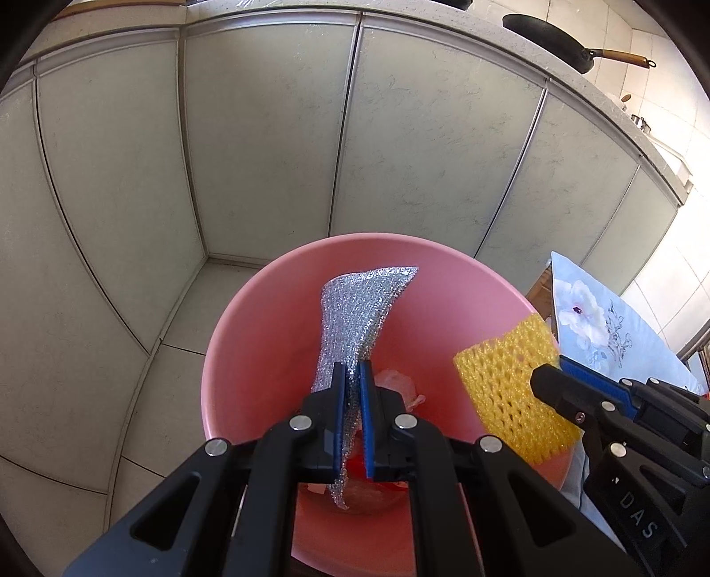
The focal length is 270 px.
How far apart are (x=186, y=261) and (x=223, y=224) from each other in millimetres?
147

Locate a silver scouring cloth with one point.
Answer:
[359,310]

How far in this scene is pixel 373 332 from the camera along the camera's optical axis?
0.410ft

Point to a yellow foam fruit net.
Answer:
[510, 373]

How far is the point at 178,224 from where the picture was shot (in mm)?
568

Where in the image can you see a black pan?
(554, 42)

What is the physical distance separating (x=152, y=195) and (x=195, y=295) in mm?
340

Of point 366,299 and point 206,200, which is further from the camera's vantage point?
point 206,200

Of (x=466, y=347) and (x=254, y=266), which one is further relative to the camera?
(x=254, y=266)

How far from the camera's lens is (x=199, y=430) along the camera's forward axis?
49.0 cm

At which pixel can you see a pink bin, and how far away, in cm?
(249, 337), 15.4 cm

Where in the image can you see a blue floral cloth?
[590, 320]

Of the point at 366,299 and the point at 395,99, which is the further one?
the point at 395,99

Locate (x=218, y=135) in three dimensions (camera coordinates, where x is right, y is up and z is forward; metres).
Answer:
(-0.300, 0.372, 0.477)

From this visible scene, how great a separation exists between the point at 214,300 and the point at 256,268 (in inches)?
6.43

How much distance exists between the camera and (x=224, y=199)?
608mm

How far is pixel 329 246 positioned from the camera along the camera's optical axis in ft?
0.625

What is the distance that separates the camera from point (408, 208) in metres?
0.608

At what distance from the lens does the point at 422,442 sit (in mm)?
69

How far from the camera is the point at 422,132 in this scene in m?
0.466

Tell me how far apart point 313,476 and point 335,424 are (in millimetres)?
19

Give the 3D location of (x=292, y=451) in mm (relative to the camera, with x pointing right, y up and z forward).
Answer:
(-17, -42, 67)
